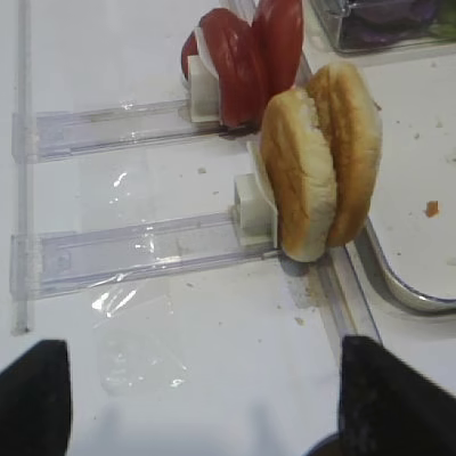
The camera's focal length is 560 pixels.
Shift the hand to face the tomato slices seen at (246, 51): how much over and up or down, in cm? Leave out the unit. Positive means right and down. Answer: [+2.9, -5.7]
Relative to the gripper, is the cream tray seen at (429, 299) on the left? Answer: No.
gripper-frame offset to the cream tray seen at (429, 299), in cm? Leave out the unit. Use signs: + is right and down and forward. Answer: [+11.8, +6.0, +15.6]
